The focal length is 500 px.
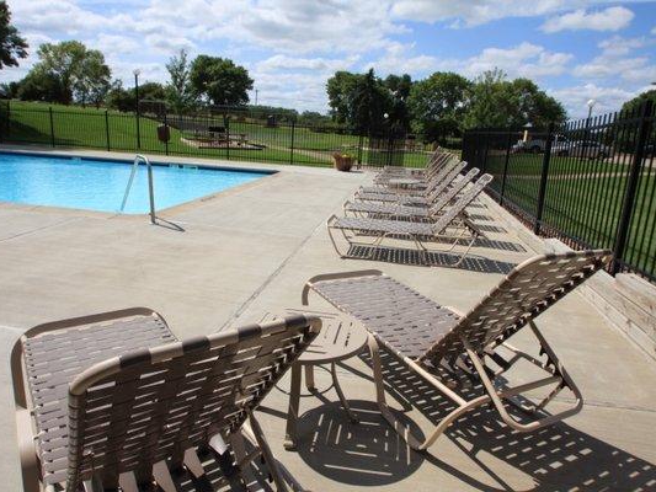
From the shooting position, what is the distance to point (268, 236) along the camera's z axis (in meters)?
7.04

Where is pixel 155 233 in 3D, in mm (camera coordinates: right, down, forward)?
(-2366, -178, 6903)

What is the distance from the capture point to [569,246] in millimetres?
6229

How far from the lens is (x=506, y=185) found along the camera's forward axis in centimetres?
1063

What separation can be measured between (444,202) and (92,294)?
5.03 m

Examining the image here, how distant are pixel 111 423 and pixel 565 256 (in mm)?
2087

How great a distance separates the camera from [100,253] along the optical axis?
583 centimetres

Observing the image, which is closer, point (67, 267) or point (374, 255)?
point (67, 267)

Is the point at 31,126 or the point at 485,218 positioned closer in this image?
the point at 485,218

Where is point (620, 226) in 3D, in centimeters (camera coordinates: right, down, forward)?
(289, -19, 488)

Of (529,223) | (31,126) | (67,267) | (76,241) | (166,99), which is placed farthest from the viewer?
(166,99)

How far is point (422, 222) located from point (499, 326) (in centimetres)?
514

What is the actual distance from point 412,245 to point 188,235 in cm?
313

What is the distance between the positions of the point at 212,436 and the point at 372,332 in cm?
127

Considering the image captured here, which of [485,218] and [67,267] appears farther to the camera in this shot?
[485,218]

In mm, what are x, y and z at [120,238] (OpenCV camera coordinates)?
(-2715, -105, 6569)

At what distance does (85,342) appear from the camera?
2.56 m

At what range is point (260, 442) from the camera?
193cm

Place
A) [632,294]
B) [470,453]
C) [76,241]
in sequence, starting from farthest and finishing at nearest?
[76,241] > [632,294] > [470,453]

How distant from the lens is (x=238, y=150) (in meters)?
23.7

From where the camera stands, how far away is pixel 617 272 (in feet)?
16.1

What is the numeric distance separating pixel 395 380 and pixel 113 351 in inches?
69.0

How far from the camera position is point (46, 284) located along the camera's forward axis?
477 cm
